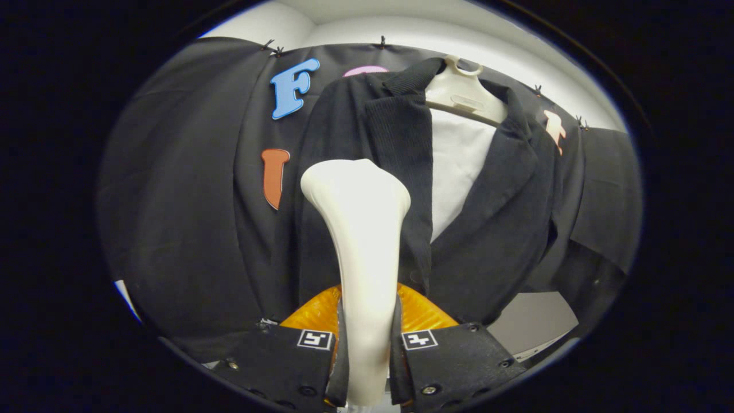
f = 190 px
**Question:** Let me know how far beyond the garment steamer located at column 355, row 229 the jacket located at column 493, row 229 sits along the viewing direction.
**Answer:** Roughly 0.062 m farther from the camera.

**Question:** How far is the surface at column 221, row 265 from me, looking through this camera?
**Answer:** Close to 0.619 m.

**Question:** Is the surface at column 346, row 267 further back in the scene than the surface at column 254, row 257? Reply YES or NO.
**Answer:** NO

**Question:** Tell me how far into the scene the surface at column 352, row 280 sits, measured from the camera.
**Answer:** The depth is 0.112 m.

**Question:** Let me know whether the surface at column 246, row 218 is farther from the camera than 0.4 m. Reply YES or NO.
**Answer:** YES

**Question:** is the camera less than 1.5 m away from the surface at column 234, row 251
Reply YES or NO.
**Answer:** YES

